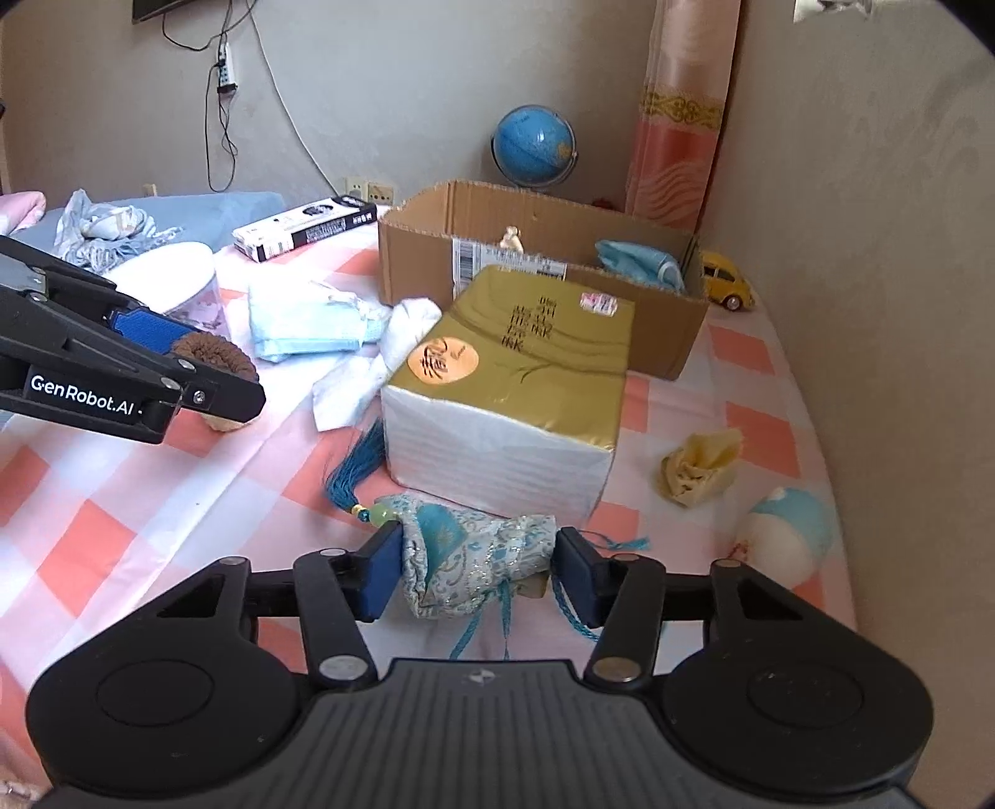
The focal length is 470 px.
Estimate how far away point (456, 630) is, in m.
0.17
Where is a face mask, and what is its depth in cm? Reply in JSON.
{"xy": [634, 262], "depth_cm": 31.9}
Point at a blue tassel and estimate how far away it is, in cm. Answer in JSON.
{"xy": [354, 460], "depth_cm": 22.0}
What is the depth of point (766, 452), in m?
0.26
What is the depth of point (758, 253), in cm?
46.2
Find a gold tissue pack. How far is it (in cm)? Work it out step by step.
Location: (515, 386)
Opposite edges: (396, 369), (621, 415)
Apparent span = √((621 - 396)² + (415 - 369)²) = 230 px
True span ≈ 9.3 cm
Distance = focal length × true span / apparent span = 470 × 9.3 / 230 = 19.0 cm
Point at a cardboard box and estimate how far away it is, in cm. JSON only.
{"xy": [430, 248], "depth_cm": 29.0}
